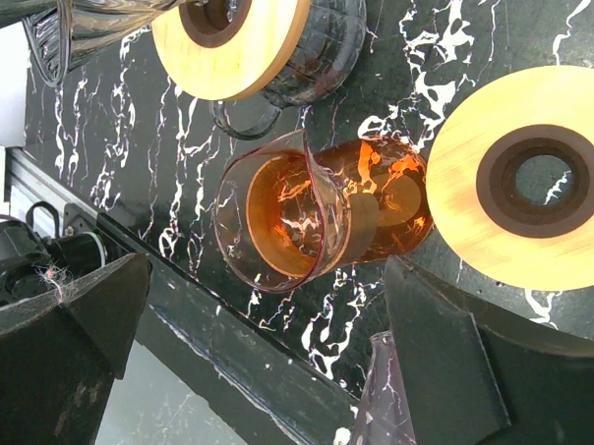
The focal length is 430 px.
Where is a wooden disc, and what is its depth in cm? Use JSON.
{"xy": [569, 113], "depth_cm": 21.4}
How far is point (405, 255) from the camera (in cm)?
30.4
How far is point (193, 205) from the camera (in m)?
0.438
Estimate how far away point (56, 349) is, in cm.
9.0
